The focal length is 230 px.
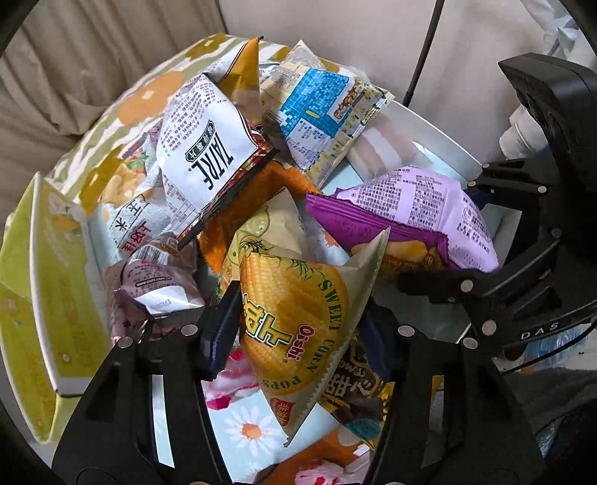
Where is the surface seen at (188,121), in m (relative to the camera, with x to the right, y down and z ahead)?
(-0.061, -0.060, 0.108)

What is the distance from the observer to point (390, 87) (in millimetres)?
640

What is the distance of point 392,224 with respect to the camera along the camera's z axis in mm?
121

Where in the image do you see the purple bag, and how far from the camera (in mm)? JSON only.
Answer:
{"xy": [418, 209], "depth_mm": 118}

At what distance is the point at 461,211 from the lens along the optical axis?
0.346ft

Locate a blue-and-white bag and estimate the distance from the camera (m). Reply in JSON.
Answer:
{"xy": [317, 112], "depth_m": 0.174}

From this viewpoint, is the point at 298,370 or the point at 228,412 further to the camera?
the point at 228,412

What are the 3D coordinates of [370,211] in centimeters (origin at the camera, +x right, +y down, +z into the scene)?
(4.1, -0.9, 12.5)

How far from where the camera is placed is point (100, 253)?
232 mm

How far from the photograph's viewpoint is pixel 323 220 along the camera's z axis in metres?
0.13

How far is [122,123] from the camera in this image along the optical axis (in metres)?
0.61

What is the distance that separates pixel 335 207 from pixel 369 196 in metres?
0.02

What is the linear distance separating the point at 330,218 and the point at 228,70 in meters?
0.11

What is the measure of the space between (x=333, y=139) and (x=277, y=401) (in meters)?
0.20

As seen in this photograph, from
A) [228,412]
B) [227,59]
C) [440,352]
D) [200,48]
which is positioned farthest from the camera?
[200,48]

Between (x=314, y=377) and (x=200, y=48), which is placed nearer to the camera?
(x=314, y=377)

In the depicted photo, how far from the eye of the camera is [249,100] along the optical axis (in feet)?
0.44

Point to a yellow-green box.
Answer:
(49, 280)

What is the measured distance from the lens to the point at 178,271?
0.14 meters

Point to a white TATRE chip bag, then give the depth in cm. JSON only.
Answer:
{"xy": [202, 149], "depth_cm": 10.9}

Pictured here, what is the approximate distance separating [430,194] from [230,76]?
14.0 cm
